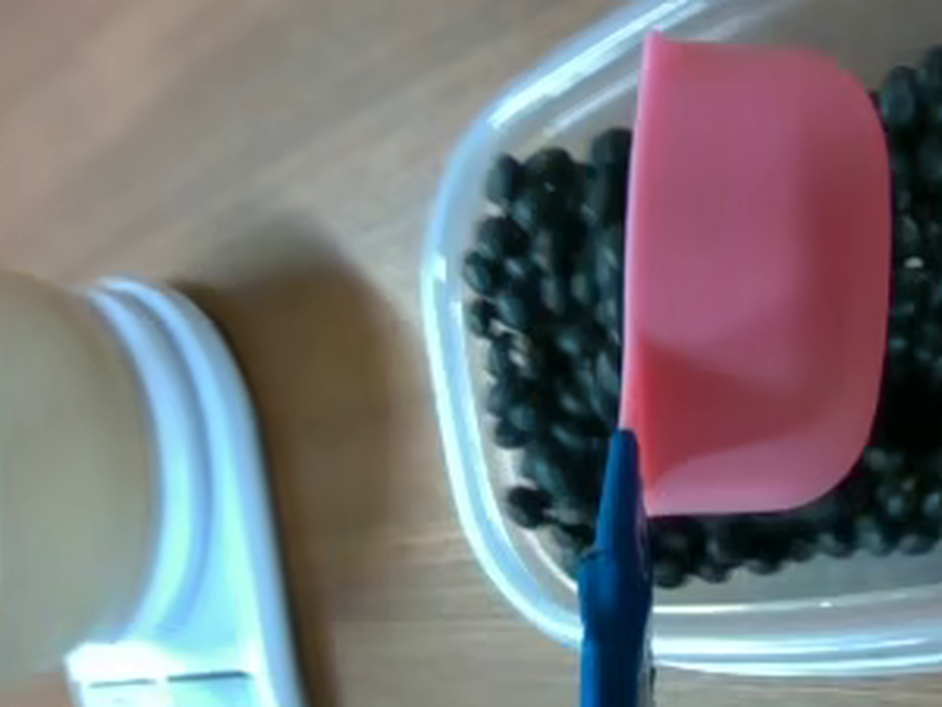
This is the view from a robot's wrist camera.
If the image centre were the origin and the x-axis pointed left, would the scale at (186, 689)'s x value be negative or positive?
A) positive
B) negative
A
If the camera wanted to lean toward the pink scoop at (758, 155), which way would it lean, left or right?
A) right
B) left
A
